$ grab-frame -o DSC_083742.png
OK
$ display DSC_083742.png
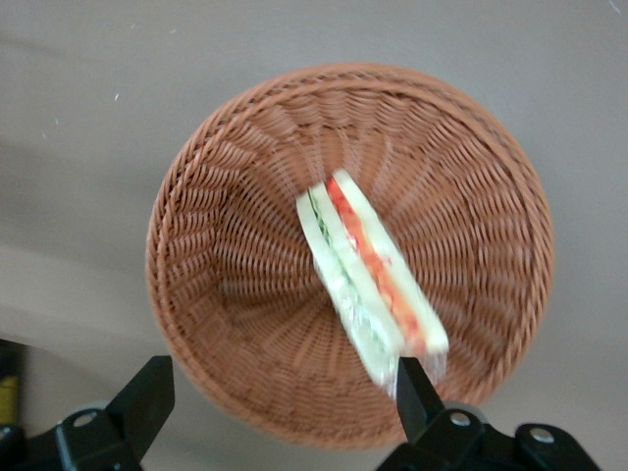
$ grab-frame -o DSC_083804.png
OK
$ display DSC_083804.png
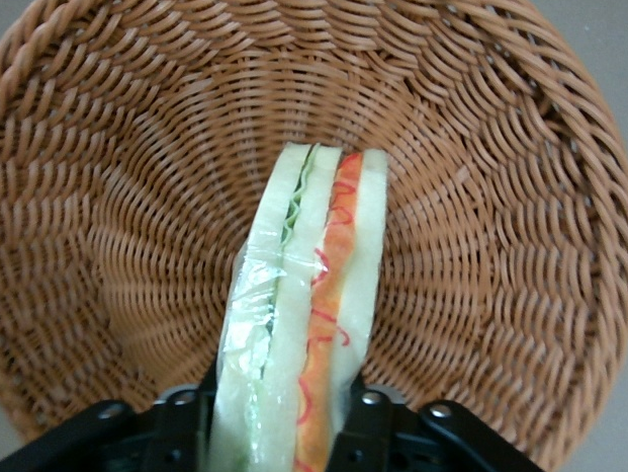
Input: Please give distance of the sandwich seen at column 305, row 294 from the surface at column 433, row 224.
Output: 9.2 centimeters.
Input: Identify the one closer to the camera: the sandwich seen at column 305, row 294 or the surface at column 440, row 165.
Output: The sandwich seen at column 305, row 294.
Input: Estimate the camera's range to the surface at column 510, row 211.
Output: 18.3 centimeters.
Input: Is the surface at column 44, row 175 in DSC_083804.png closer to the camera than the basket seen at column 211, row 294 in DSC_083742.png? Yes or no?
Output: Yes.
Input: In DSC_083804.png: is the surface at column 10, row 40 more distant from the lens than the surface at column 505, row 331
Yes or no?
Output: No.
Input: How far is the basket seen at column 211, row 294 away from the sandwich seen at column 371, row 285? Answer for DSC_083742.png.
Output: 15.3 centimeters.
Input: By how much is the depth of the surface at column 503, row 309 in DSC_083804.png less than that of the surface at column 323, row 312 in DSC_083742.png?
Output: 13.1 centimeters.
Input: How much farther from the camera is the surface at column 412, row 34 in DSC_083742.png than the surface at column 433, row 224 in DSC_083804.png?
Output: 8.7 centimeters.
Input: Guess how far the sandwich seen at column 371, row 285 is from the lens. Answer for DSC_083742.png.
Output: 23.4 centimeters.
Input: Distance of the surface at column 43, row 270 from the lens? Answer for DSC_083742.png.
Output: 34.2 centimeters.
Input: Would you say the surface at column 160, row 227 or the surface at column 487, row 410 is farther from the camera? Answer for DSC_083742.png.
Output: The surface at column 487, row 410.
